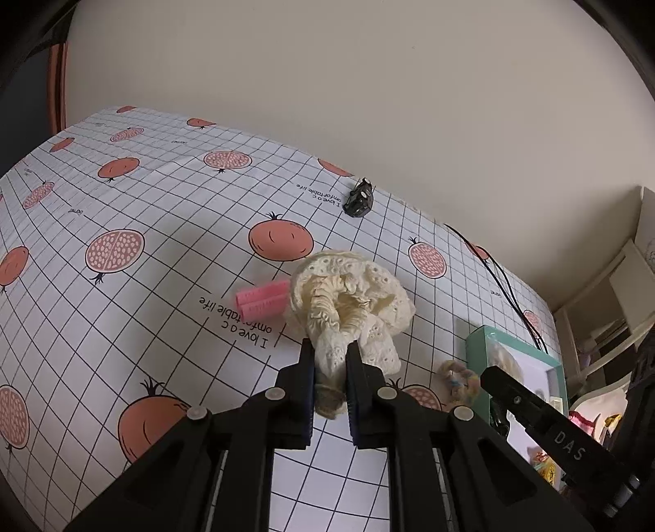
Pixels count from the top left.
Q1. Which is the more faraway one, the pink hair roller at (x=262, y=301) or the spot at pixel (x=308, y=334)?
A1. The pink hair roller at (x=262, y=301) is further away.

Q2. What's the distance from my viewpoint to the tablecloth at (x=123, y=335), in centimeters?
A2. 14.9 cm.

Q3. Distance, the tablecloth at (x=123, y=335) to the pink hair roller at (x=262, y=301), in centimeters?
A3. Roughly 12.2 cm.

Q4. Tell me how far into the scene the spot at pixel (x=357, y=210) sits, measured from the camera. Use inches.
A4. It's roughly 12.4 in from the lens.

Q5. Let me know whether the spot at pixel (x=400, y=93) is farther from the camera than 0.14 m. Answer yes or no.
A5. Yes.

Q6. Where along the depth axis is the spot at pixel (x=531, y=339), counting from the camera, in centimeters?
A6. Roughly 31.6 cm from the viewpoint.

